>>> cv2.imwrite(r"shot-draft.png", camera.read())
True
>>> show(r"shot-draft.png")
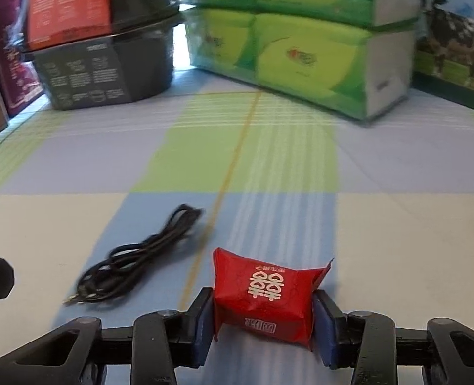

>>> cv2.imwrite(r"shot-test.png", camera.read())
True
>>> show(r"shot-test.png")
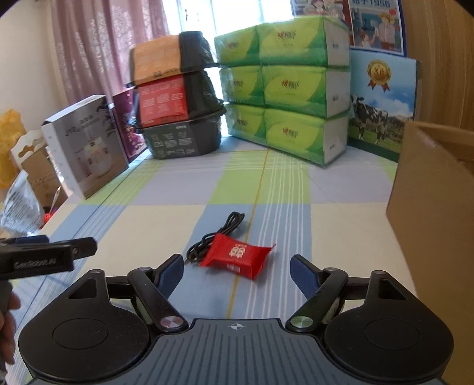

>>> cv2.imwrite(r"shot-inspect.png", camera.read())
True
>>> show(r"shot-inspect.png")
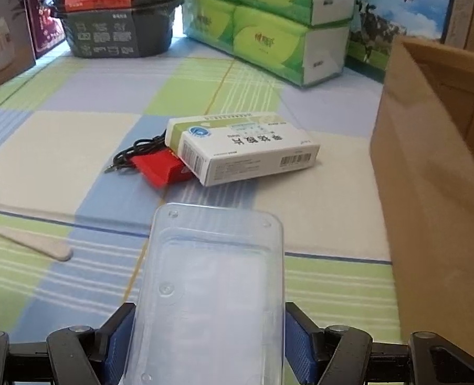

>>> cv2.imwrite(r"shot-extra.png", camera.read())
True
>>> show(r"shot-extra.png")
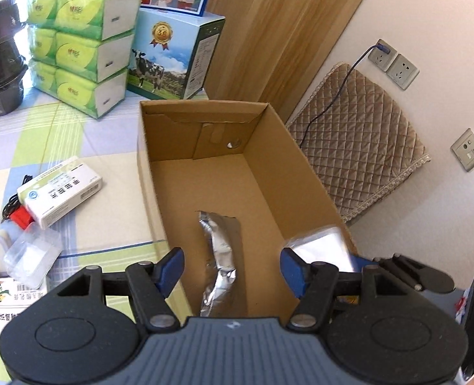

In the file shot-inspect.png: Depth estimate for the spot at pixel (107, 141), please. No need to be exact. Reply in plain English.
It's about 0.39 m away.

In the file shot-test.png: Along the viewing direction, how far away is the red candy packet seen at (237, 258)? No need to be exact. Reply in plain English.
0.20 m, roughly.

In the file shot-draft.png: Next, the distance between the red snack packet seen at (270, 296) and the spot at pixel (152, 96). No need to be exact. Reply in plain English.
Somewhere around 0.33 m.

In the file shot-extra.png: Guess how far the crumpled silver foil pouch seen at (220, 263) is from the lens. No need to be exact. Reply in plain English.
Roughly 0.27 m.

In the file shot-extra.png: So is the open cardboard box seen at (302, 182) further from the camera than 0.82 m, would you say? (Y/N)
N

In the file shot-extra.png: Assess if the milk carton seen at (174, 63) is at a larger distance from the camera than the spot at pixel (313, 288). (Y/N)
Y

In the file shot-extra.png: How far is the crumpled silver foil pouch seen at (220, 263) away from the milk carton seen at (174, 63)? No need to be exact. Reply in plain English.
The distance is about 0.37 m.

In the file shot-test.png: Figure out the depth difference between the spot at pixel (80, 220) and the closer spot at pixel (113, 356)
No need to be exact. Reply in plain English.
Approximately 0.29 m.

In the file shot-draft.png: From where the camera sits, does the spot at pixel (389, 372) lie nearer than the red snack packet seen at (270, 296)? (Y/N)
Y

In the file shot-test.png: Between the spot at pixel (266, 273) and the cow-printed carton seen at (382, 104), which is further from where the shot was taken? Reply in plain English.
The cow-printed carton seen at (382, 104) is the farther one.

